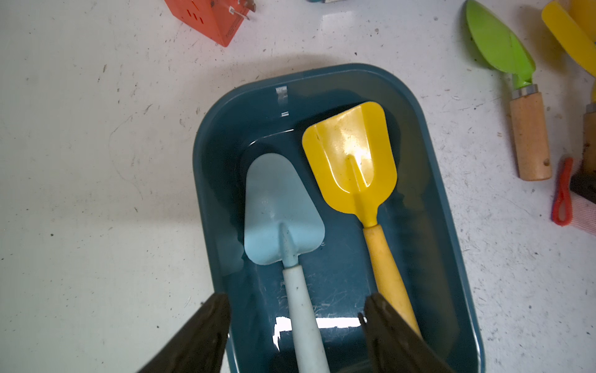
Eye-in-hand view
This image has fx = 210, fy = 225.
Gripper aimed at the pale blue shovel located at column 280, row 210, within 0.9 centimetres?
no
if the hand moves 30 centimetres straight ahead, does it still fall short of the yellow shovel located at column 351, row 154
no
Is the yellow shovel located at column 351, row 154 leftward or rightward of the gripper?
right
Tell me how much farther the gripper must advance to line up with the pale blue shovel located at column 280, row 210. A rough figure will do.
9 centimetres
